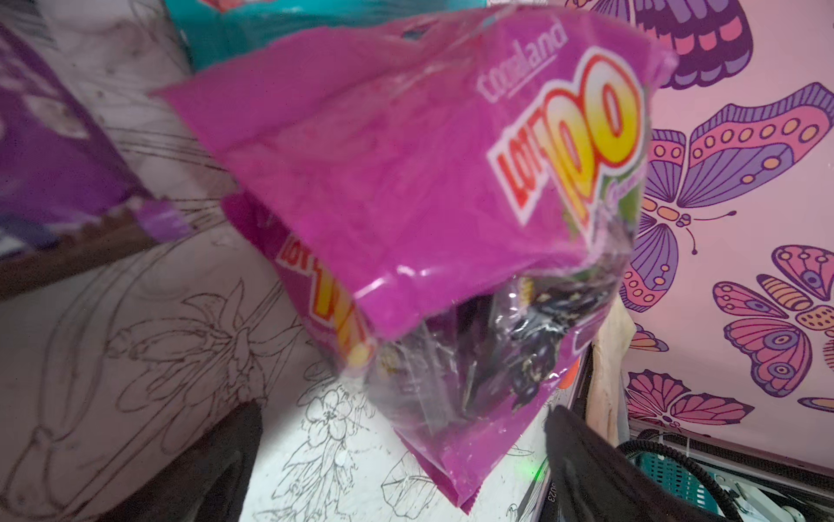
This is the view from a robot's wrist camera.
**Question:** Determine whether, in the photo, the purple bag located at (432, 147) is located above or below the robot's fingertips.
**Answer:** above

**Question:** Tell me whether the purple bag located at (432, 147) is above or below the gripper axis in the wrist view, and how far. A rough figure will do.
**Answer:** up: 8cm

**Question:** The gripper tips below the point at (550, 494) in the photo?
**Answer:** no

